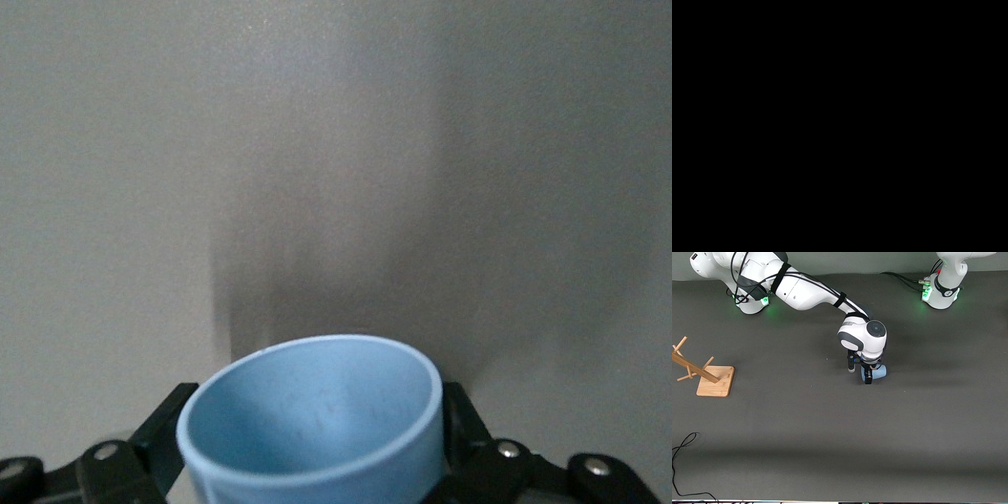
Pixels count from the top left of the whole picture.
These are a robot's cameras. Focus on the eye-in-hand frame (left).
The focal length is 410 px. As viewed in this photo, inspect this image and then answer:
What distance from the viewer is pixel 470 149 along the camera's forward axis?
14.7 centimetres

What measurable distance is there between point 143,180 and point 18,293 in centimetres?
7.6

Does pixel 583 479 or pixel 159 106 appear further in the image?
pixel 159 106

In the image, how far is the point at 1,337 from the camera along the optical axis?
175mm

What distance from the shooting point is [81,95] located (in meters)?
0.16

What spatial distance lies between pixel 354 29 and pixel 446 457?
0.504 feet

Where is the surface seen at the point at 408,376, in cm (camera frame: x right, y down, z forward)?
(2.4, 4.2, 14.0)

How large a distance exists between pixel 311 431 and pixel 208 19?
161 millimetres

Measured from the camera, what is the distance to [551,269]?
148 mm

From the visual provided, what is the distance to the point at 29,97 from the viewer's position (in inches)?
6.44

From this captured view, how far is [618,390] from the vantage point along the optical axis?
0.490 feet

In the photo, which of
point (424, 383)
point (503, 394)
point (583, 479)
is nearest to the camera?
point (583, 479)

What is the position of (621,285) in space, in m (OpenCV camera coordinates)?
(0.102, 0.012, 0.146)

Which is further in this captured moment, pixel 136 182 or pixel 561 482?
pixel 136 182

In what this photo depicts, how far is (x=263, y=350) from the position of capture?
0.486 ft

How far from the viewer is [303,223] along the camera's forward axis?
156 millimetres

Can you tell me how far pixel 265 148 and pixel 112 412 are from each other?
5.10 inches
